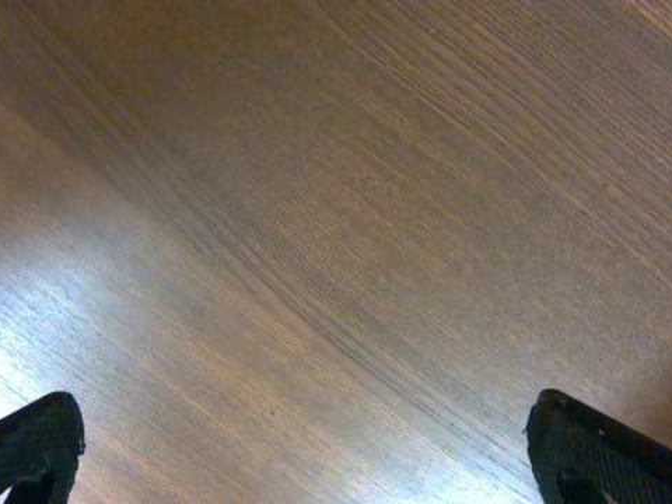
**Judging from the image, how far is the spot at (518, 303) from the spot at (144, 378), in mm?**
274 millimeters

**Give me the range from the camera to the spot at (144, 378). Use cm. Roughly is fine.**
34 centimeters

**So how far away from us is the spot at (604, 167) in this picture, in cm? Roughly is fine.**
28 centimeters

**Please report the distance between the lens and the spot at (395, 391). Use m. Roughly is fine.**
0.32 meters

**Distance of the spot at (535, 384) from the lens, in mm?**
310 millimeters

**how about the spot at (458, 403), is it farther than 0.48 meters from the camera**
No

